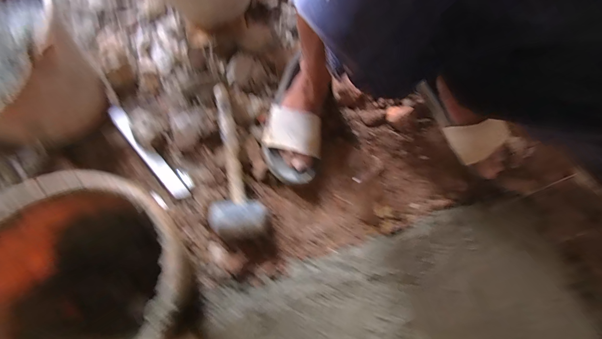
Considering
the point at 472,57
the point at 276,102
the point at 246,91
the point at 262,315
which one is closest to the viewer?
the point at 472,57

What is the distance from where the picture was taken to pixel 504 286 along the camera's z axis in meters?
0.482

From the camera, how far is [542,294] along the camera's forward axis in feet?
1.579

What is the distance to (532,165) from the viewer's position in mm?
544

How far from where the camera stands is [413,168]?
551mm

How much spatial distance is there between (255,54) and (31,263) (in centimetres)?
53.9

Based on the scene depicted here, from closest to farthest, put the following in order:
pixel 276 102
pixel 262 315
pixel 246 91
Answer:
pixel 262 315 → pixel 276 102 → pixel 246 91

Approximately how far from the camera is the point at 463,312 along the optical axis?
46.9cm

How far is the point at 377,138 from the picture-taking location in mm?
551

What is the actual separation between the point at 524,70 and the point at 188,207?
22.23 inches

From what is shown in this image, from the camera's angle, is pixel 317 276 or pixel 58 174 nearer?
pixel 58 174

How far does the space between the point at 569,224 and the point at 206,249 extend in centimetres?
70.1

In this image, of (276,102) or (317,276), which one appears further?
(276,102)

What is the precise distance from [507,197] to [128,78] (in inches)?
31.79

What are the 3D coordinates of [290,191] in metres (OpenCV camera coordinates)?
(-0.021, 0.045, 0.553)

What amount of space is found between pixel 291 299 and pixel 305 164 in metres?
0.237

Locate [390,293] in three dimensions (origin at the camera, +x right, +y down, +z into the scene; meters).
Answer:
(0.153, 0.212, 0.470)

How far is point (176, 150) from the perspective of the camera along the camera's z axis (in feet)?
1.863

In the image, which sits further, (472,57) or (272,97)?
(272,97)

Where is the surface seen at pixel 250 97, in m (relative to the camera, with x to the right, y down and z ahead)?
(-0.111, -0.156, 0.598)

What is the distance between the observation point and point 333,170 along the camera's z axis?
560mm

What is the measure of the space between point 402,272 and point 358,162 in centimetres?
21.6

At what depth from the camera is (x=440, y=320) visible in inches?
18.25
